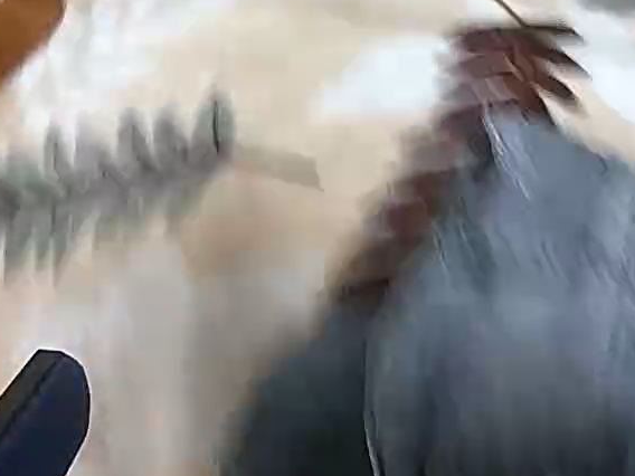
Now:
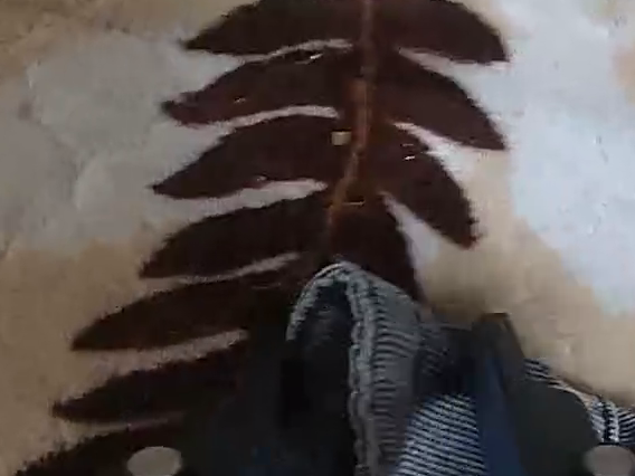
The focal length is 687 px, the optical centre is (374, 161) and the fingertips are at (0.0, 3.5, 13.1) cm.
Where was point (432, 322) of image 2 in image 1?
[568, 140]
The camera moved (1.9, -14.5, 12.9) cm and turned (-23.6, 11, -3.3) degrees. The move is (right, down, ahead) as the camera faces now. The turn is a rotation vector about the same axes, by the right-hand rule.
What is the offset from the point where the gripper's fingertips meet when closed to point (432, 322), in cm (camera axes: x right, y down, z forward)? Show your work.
Match in image 1: (568, 140)
Lens distortion: small
Without the rotation = (568, 140) rotated by (23.6, -11, 3.3) degrees = (451, -150)
Disparity in y = -150 − 322 = -472 px
Pixels from centre = -150 − 161 = -311 px
Depth = (focal length × move down − pixels from centre × move ahead) ÷ disparity = (687 × (-14.5) − (-311) × 12.9) ÷ (-472) = (-9961.5 − (-4011.9)) ÷ (-472) = -5949.6 ÷ (-472) = 12.6 cm
Right of the camera = (x − centre x) × depth ÷ focal length = (432 − 374) × 12.6 ÷ 687 = 1.1 cm
Down from the camera = (y − centre y) × depth ÷ focal length = (322 − 161) × 12.6 ÷ 687 = 3.0 cm
From the fingertips = (right, down, depth) − fingertips = (1.1, 3.0, 12.6) − (0.0, 3.5, 13.1) = (1.1, -0.5, -0.5) cm
If I closed now, would that point be between the fingertips? yes
